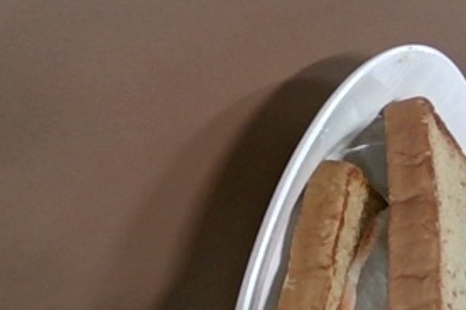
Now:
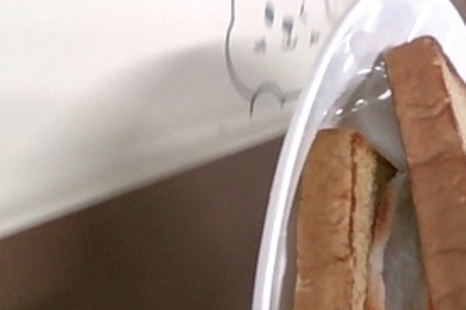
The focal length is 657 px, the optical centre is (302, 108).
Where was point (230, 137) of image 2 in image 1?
out of view
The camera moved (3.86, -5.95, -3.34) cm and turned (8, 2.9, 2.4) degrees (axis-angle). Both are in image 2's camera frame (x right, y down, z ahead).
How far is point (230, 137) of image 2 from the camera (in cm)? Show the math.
Same point in image 1: out of view, so can't triangulate
Depth ≈ 31.0 cm
